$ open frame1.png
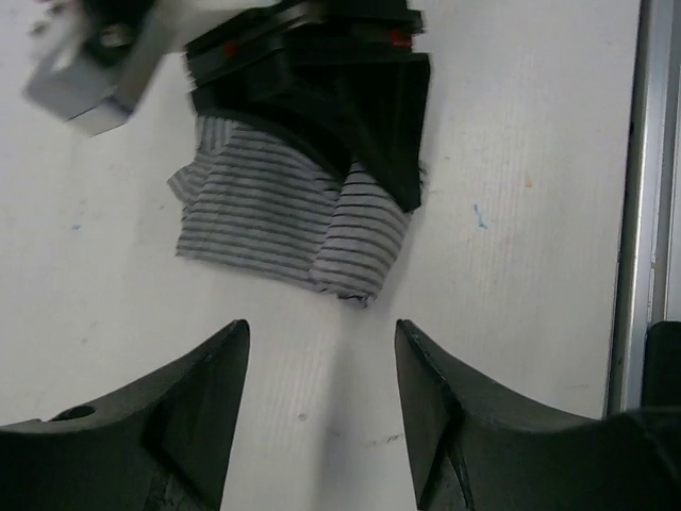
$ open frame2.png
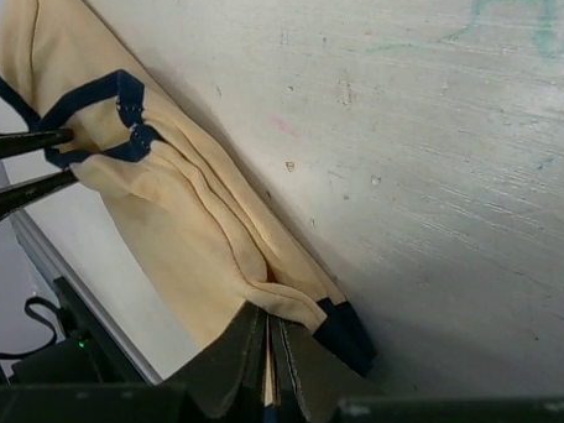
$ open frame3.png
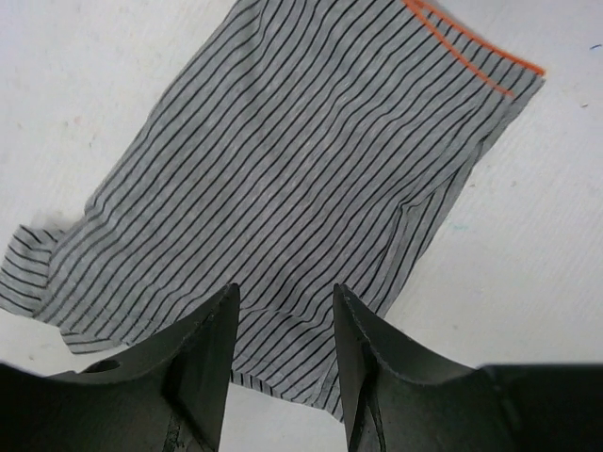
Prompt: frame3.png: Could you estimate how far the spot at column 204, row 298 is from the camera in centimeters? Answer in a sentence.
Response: I'd say 21.6 centimetres.

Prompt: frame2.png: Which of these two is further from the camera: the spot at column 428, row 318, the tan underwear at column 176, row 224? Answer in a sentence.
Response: My answer is the tan underwear at column 176, row 224.

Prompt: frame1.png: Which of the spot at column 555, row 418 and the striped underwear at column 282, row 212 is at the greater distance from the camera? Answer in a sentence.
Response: The striped underwear at column 282, row 212 is deeper.

